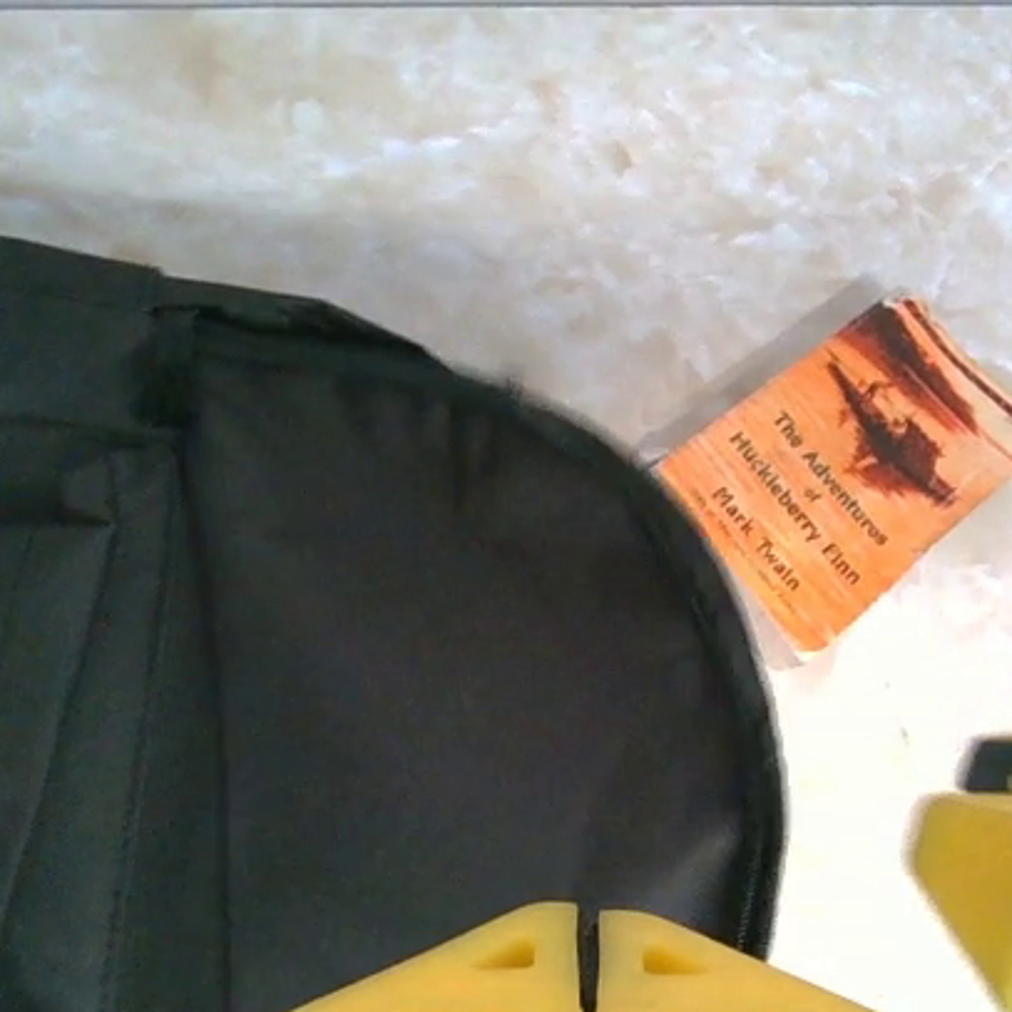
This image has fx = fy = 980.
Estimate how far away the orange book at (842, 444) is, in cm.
44.5
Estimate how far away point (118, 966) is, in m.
0.243
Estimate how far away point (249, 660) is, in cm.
27.4
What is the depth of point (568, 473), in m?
0.311
